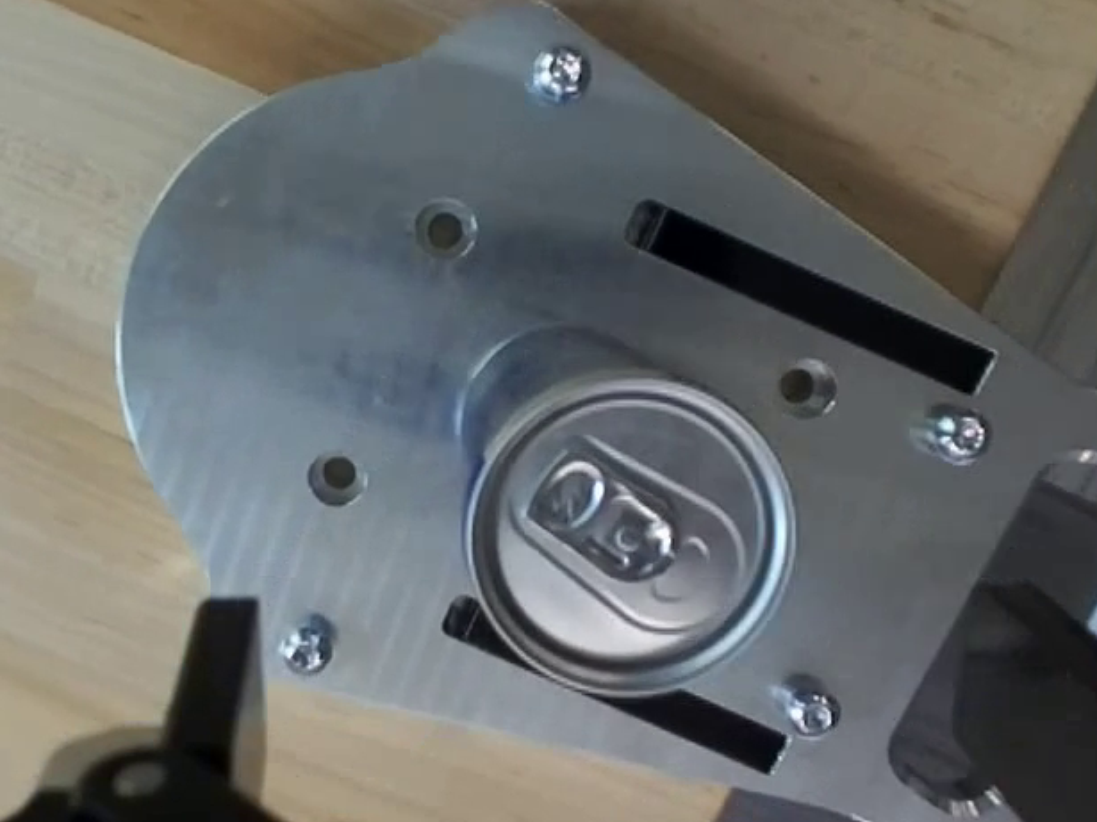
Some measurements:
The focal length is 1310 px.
Q1. Check whether the width of the silver lid at x=626, y=512 is under 5 centimetres.
[a] Yes
[b] No
A1. b

Q2. Guess how far the silver lid at x=626, y=512 is from the lens.
[a] 33 centimetres
[b] 60 centimetres
A2. a

Q3. Not the pixel distance, the real one: how far is the screw at x=562, y=66 from the silver lid at x=626, y=512?
[a] 11 centimetres
[b] 22 centimetres
[c] 44 centimetres
[d] 6 centimetres
A3. a

Q4. Report the depth value at the screw at x=562, y=66.
[a] 32 centimetres
[b] 11 centimetres
[c] 19 centimetres
[d] 6 centimetres
A4. a

